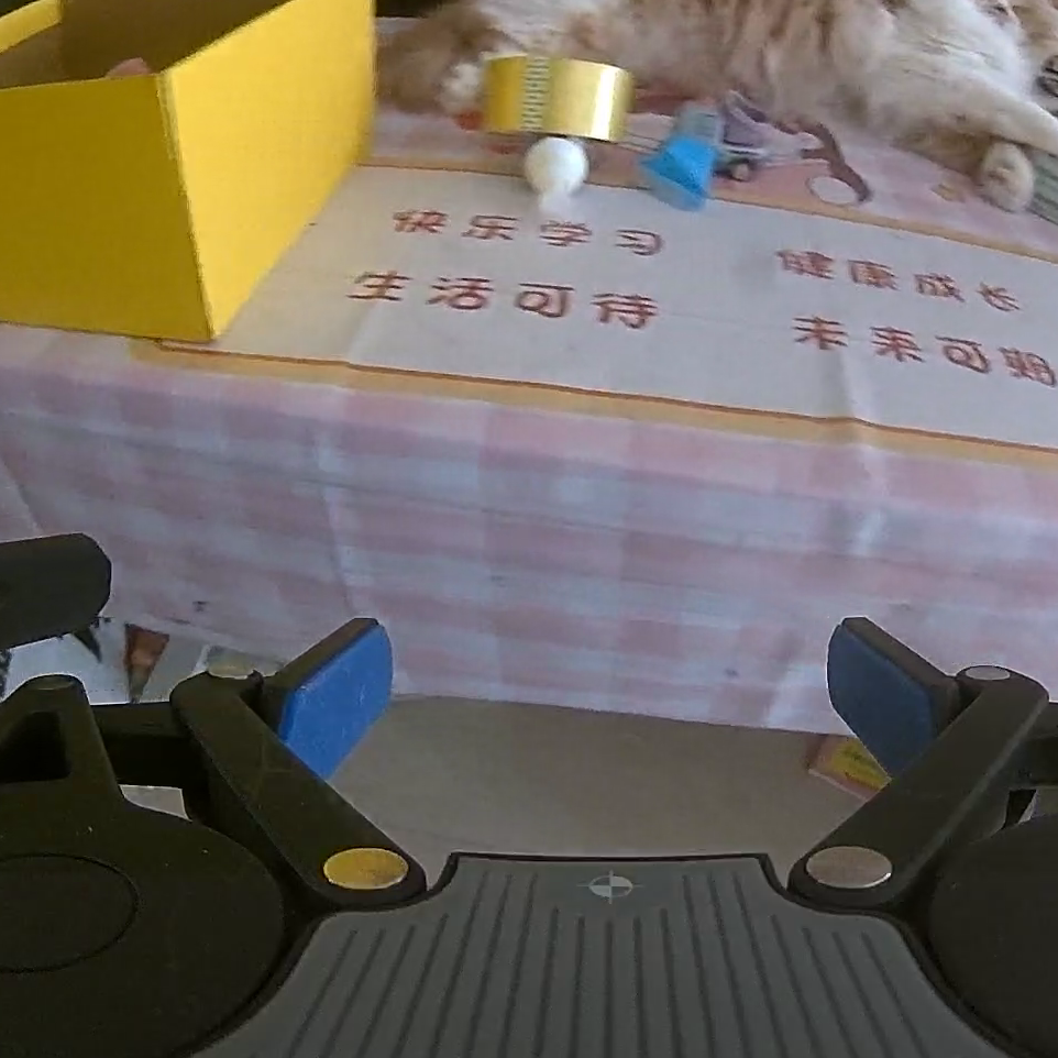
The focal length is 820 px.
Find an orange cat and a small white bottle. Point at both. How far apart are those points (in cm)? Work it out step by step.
Orange cat: pixel (747, 18), depth: about 53.6 cm
Small white bottle: pixel (557, 166), depth: about 40.2 cm
Gap in the image plane: about 20.8 cm
Depth gap = 53.6 - 40.2 = 13.4 cm
Distance = sqrt(gap in the image plane^2 + depth gap^2) = sqrt(20.8^2 + 13.4^2) = 24.7 cm
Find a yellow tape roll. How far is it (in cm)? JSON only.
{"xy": [557, 97], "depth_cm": 40.6}
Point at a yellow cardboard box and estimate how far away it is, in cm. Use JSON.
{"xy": [87, 177], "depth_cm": 25.5}
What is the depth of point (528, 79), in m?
0.404
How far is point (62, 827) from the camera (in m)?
0.052
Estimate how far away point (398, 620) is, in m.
0.355
